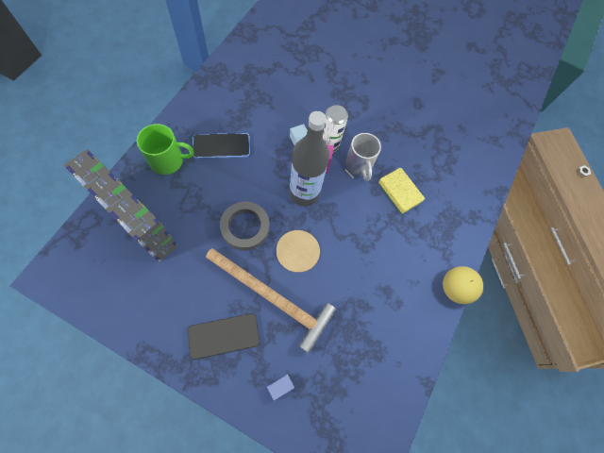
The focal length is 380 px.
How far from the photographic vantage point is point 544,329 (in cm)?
142.3

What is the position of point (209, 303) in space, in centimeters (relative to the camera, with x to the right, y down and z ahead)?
(-20.5, 17.0, 84.0)

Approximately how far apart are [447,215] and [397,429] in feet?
1.667

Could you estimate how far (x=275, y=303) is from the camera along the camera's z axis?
0.831 m

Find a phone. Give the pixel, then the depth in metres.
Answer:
[223, 336], 0.810 metres

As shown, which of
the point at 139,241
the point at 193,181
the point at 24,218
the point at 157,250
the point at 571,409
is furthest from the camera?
the point at 24,218

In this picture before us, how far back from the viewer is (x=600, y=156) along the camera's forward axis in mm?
2146

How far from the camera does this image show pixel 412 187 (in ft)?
3.117

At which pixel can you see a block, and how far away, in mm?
(280,387), 776 mm

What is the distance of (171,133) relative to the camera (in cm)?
89.2

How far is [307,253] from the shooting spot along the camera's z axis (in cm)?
89.3

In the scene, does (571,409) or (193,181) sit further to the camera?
(571,409)

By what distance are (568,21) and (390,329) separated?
1.188 meters

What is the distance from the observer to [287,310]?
825mm

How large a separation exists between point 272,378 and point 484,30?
1.199 metres

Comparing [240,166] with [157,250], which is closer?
[157,250]

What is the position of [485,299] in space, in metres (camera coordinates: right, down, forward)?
(0.868, 0.346, 1.802)

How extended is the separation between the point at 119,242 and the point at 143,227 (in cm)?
19.1

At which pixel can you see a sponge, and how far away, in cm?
[401,191], 94.4 cm

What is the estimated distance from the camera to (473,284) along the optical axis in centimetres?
81.9
